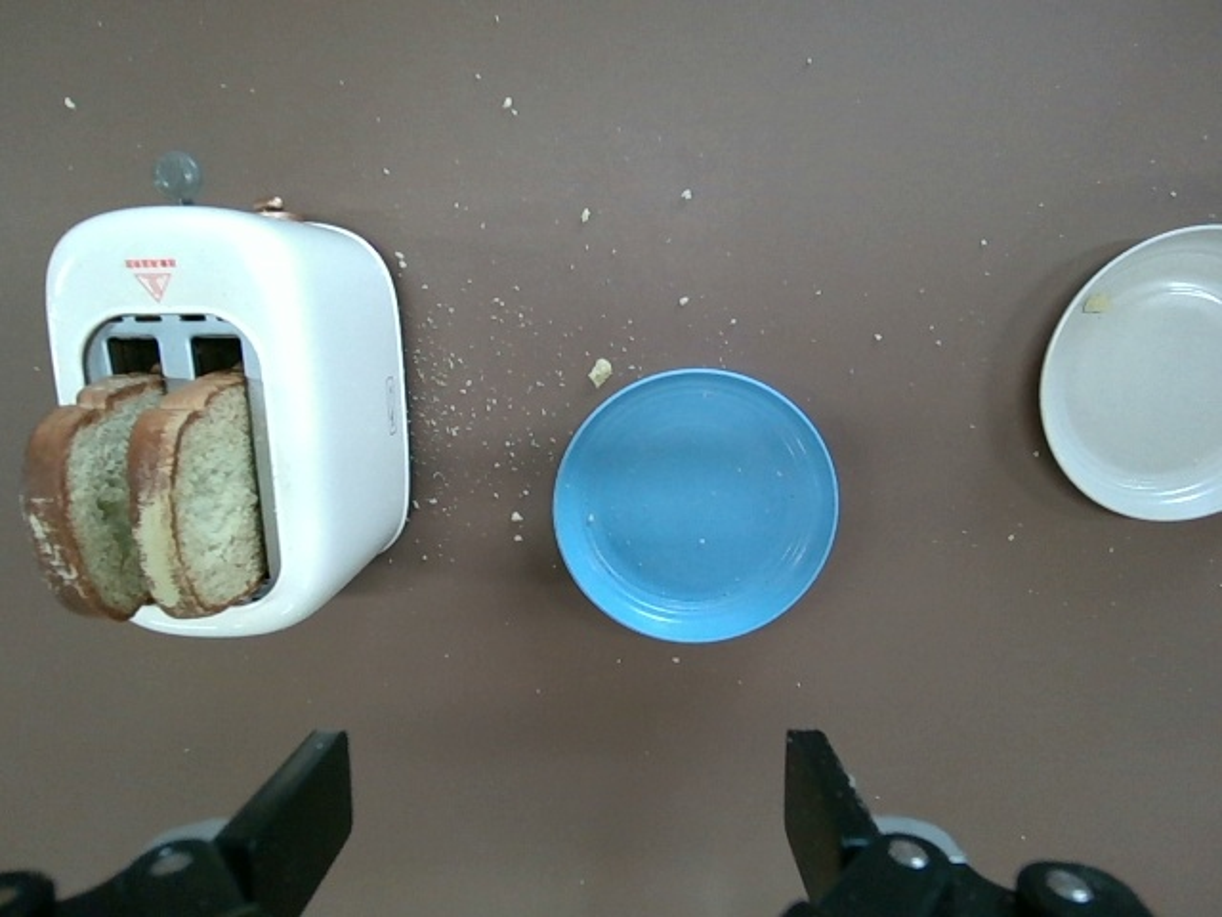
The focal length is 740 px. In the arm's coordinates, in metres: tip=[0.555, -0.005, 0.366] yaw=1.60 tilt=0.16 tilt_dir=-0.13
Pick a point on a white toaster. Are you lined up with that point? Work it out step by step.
White toaster: at (188, 291)
Going straight down, the gripper lands at: (615, 427)
Offset right in the picture ≈ -0.198 m
Offset up in the picture ≈ 0.100 m
Picture right, in the arm's axes = (cos(yaw), sin(yaw)) = (cos(1.60), sin(1.60)) = (-0.029, 1.000)
Picture up, in the arm's axes = (-sin(yaw), cos(yaw)) = (-1.000, -0.029)
Move = offset right × picture right + offset up × picture up = -0.198 × (-0.029, 1.000) + 0.100 × (-1.000, -0.029) = (-0.094, -0.201) m
Target = tip + move = (0.555, -0.005) + (-0.094, -0.201) = (0.461, -0.206) m
Distance to move = √((-0.094)² + (-0.201)²) = 0.222 m
Lined up (within 0.02 m)? 0.222 ≥ 0.02, so no
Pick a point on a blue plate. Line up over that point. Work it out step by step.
Blue plate: at (697, 501)
Going straight down, the gripper lands at: (615, 427)
Offset right in the picture ≈ 0.057 m
Offset up in the picture ≈ -0.057 m
Picture right, in the arm's axes = (cos(yaw), sin(yaw)) = (cos(1.60), sin(1.60)) = (-0.029, 1.000)
Picture up, in the arm's axes = (-sin(yaw), cos(yaw)) = (-1.000, -0.029)
Move = offset right × picture right + offset up × picture up = 0.057 × (-0.029, 1.000) + (-0.057) × (-1.000, -0.029) = (0.055, 0.059) m
Target = tip + move = (0.555, -0.005) + (0.055, 0.059) = (0.610, 0.054) m
Distance to move = √(0.055² + 0.059²) = 0.081 m
Lined up before moving (within 0.02 m)? 0.081 ≥ 0.02, so no
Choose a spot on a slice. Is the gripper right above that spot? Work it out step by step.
Slice: at (73, 495)
Going straight down, the gripper lands at: (615, 427)
Offset right in the picture ≈ -0.224 m
Offset up in the picture ≈ 0.018 m (measured parallel to the ground, though from here the point appears below the landing spot)
Picture right, in the arm's axes = (cos(yaw), sin(yaw)) = (cos(1.60), sin(1.60)) = (-0.029, 1.000)
Picture up, in the arm's axes = (-sin(yaw), cos(yaw)) = (-1.000, -0.029)
Move = offset right × picture right + offset up × picture up = -0.224 × (-0.029, 1.000) + 0.018 × (-1.000, -0.029) = (-0.012, -0.225) m
Target = tip + move = (0.555, -0.005) + (-0.012, -0.225) = (0.543, -0.230) m
Distance to move = √((-0.012)² + (-0.225)²) = 0.225 m
Lined up (within 0.02 m)? 0.225 ≥ 0.02, so no
